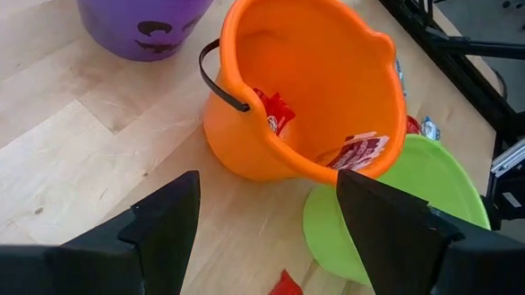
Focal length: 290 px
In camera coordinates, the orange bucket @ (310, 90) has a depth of 32 centimeters.
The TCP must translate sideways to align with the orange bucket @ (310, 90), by 7 centimeters to the right.
